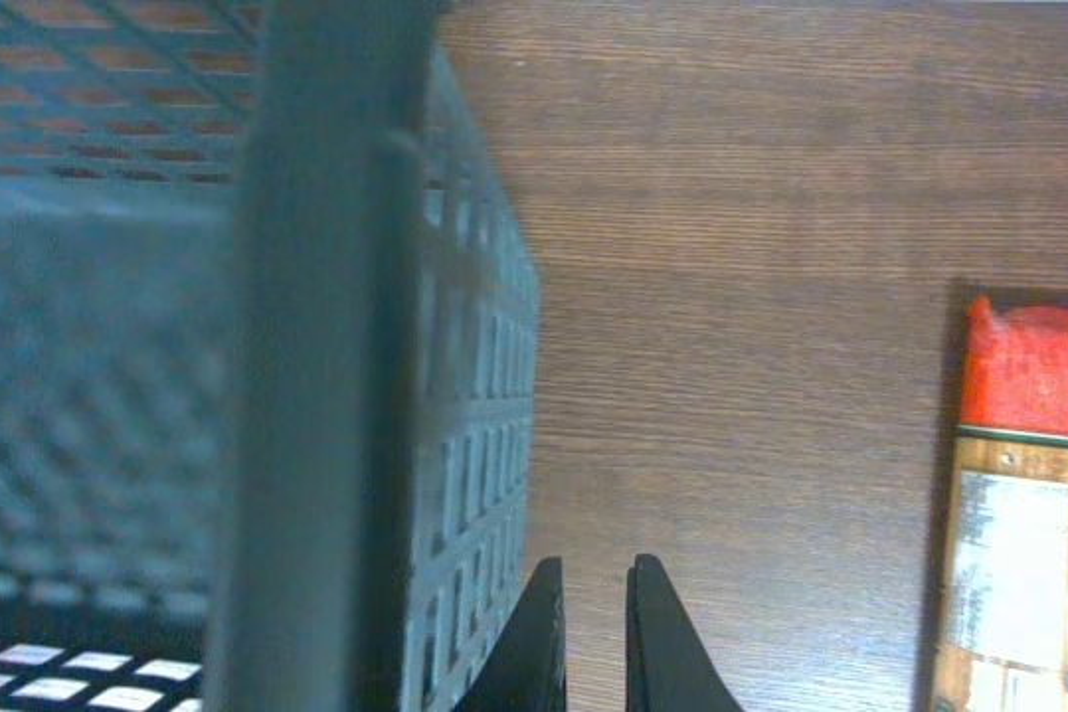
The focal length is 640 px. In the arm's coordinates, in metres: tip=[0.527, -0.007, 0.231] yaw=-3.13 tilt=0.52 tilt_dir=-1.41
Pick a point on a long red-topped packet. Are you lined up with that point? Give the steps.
Long red-topped packet: at (1059, 438)
Spot straight below the gripper: (647, 460)
Gap right in the picture ≈ 0.184 m
Gap up in the picture ≈ 0.016 m
Picture right, in the arm's axes = (cos(yaw), sin(yaw)) = (cos(-3.13), sin(-3.13)) = (-1.000, -0.012)
Picture up, in the arm's axes = (-sin(yaw), cos(yaw)) = (0.012, -1.000)
Move = gap right * picture right + gap up * picture up = 0.184 * (-1.000, -0.012) + 0.016 * (0.012, -1.000) = (-0.184, -0.018) m
New position = tip + move = (0.527, -0.007) + (-0.184, -0.018) = (0.343, -0.025) m
Length of the move = sqrt((-0.184)^2 + (-0.018)^2) = 0.185 m
Lined up (within 0.02 m)? 0.185 >= 0.02, so no
